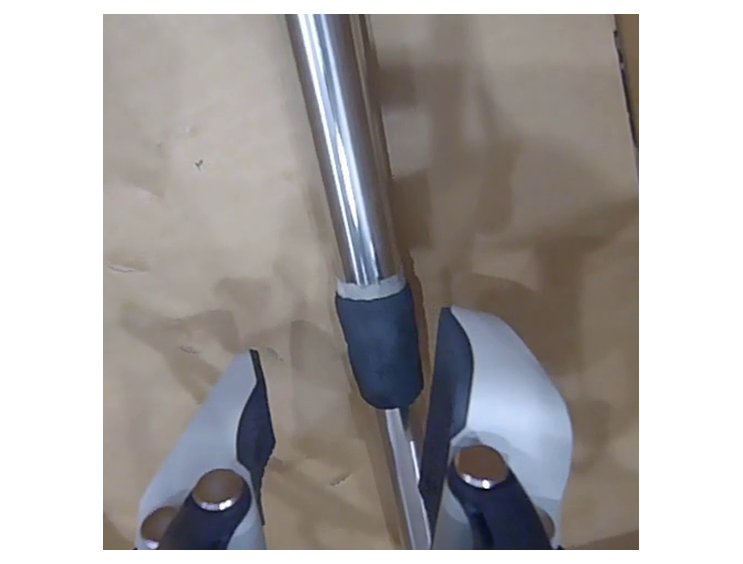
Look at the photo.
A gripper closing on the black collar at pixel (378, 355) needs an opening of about 0.7 in.
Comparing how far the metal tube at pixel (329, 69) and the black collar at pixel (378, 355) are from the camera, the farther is the black collar.
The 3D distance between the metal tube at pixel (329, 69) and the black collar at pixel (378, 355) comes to 2.7 in.
